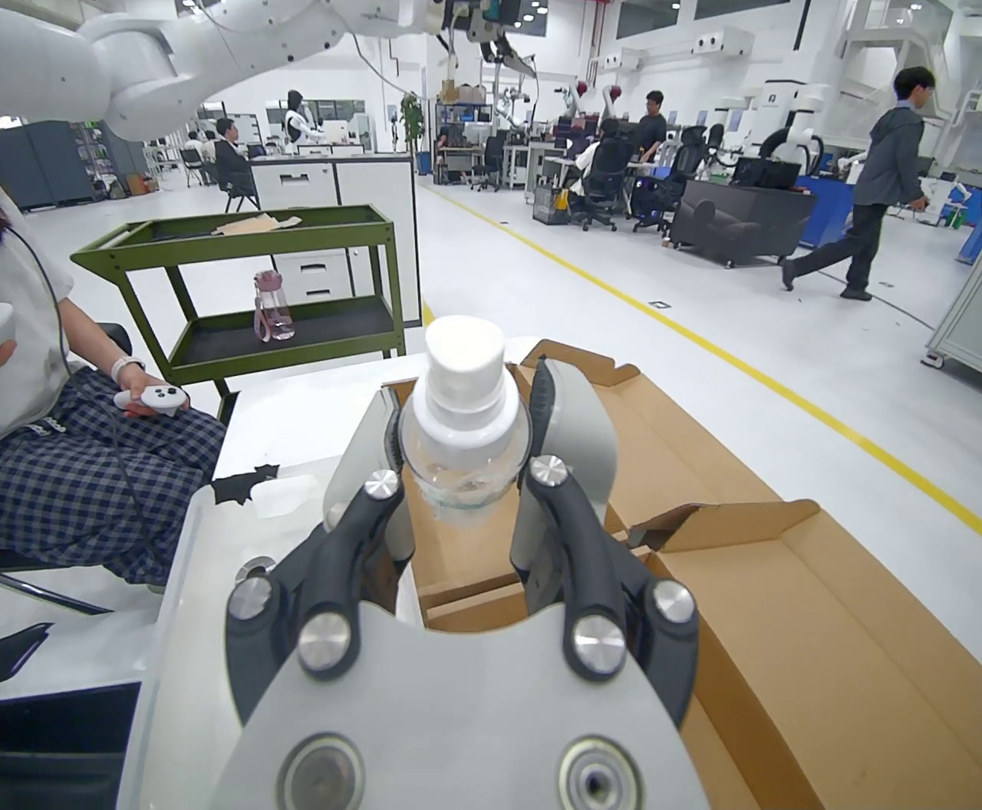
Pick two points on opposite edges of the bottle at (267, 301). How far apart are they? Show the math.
True size ≈ 21.0 cm
Edge pixels: (260, 272), (276, 339)
Size in pixels = √((276 − 260)² + (339 − 272)²) = 69 px
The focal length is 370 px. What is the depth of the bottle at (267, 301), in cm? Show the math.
Distance from the camera = focal length × true size ÷ size in pixels = 370 × 21.0 ÷ 69 = 112.6 cm
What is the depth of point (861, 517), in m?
1.09
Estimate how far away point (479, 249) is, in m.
3.38
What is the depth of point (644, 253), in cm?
349.4
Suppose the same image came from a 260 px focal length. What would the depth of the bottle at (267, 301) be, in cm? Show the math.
Distance from the camera = focal length × true size ÷ size in pixels = 260 × 21.0 ÷ 69 = 79.1 cm
